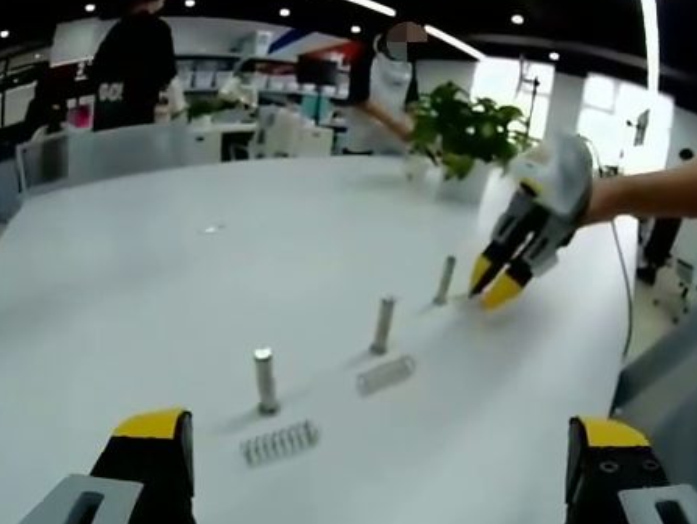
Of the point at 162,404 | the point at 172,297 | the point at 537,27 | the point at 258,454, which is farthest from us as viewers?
the point at 537,27

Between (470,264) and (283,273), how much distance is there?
283 mm

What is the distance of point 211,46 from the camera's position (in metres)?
4.137

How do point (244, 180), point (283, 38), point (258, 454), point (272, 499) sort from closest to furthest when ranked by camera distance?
point (272, 499), point (258, 454), point (244, 180), point (283, 38)

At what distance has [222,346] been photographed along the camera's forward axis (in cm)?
28.1

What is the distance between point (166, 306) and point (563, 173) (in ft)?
1.375

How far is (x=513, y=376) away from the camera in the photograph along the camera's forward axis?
0.886 feet

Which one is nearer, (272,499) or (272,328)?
(272,499)

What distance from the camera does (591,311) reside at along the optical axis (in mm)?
385

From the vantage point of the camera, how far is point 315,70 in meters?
3.619

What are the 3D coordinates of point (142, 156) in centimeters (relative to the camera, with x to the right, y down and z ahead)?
(-73.4, -36.4, 96.0)

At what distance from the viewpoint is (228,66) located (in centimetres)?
439.3

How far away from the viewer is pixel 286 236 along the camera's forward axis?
0.529 metres

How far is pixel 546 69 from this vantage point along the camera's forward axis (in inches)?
148.91

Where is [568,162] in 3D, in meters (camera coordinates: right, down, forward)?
(0.188, -0.088, 0.231)

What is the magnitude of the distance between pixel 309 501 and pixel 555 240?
1.018 feet

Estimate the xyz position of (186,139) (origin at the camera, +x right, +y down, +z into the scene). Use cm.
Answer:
(-60.2, -44.0, 104.7)

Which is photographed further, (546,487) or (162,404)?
(162,404)

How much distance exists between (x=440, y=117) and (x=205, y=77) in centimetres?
497.4

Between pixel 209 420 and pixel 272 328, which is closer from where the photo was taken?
pixel 209 420

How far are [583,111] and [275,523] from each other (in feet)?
17.429

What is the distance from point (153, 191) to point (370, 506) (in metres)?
0.841

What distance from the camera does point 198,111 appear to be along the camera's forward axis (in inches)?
122.87
